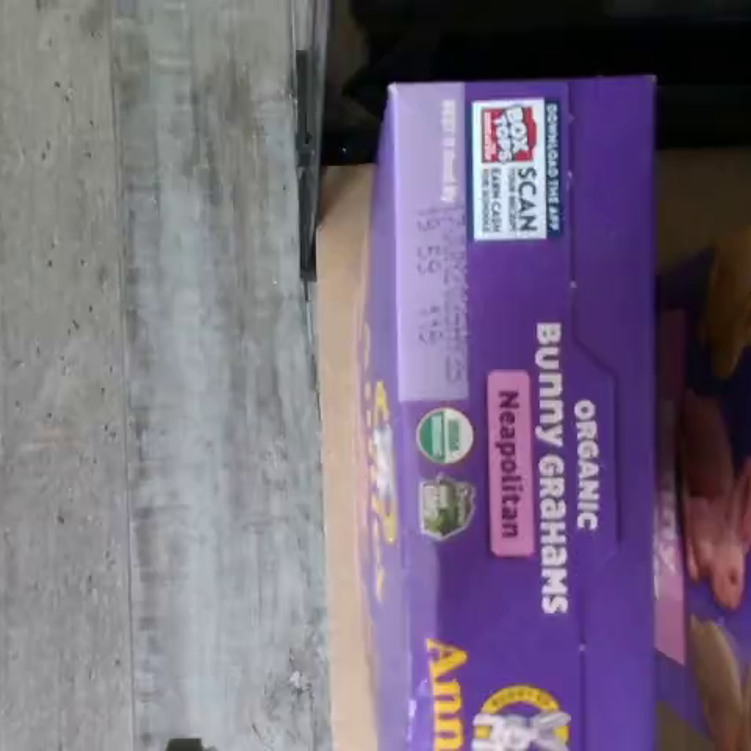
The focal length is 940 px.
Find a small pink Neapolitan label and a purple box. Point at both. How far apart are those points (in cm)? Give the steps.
Small pink Neapolitan label: pixel (509, 387), depth ≈ 16.3 cm
Purple box: pixel (506, 332), depth ≈ 16.4 cm
Difference in the image plane ≈ 1.0 cm
Depth difference = 16.4 - 16.3 = 0.1 cm
Distance = √(difference in the image plane² + depth difference²) = √(1.0² + 0.1²) = 1.0 cm
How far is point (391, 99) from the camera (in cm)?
17.1
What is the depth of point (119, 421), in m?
0.438
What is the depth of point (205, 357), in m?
0.441
